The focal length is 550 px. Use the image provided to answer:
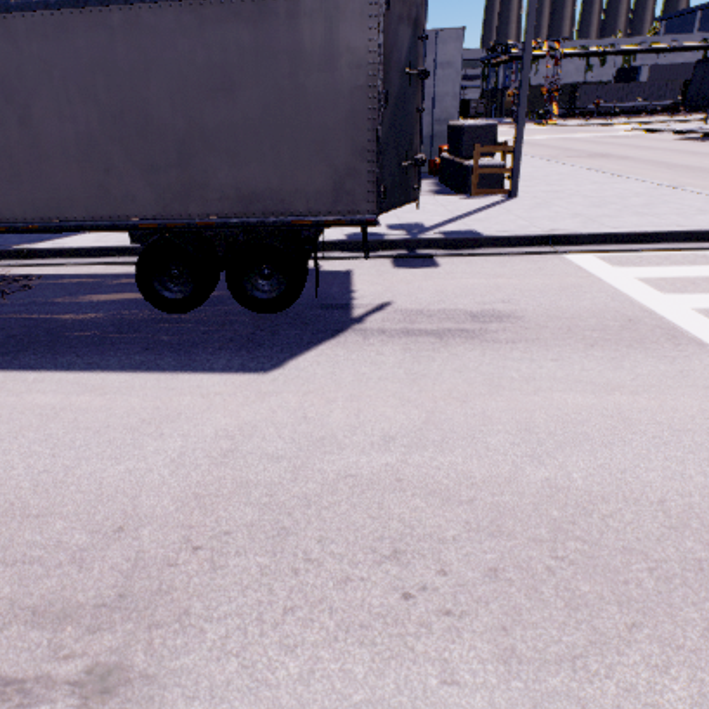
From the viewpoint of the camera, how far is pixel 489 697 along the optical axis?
274 centimetres

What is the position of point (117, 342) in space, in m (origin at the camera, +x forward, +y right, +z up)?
(6.47, -2.92, 0.15)

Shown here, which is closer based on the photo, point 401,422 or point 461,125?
point 401,422

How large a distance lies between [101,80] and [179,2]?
1.31 meters

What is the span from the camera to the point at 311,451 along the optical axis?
4473 millimetres

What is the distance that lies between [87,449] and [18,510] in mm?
775

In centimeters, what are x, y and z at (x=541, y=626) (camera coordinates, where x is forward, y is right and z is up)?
(311, 93, -138)

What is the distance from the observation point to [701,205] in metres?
13.1

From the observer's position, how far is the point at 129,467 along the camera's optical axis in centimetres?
420

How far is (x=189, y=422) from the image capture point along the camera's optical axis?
4829 mm

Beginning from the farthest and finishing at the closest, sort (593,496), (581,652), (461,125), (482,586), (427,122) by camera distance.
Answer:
(427,122) > (461,125) > (593,496) > (482,586) > (581,652)

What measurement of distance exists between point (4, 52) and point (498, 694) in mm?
7838

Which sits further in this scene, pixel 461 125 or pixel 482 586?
pixel 461 125

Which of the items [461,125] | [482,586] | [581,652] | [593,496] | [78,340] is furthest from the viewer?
[461,125]

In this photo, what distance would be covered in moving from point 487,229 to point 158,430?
823cm

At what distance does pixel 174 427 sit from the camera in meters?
4.74

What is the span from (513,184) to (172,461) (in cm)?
1271

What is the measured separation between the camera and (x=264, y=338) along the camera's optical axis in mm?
6607

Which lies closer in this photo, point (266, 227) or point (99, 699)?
point (99, 699)

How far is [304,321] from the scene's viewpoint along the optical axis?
7152mm

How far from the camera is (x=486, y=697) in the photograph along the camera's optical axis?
108 inches

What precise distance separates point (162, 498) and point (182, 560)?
2.13 feet

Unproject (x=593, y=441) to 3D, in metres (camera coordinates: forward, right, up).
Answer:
(4.74, 1.84, -0.66)
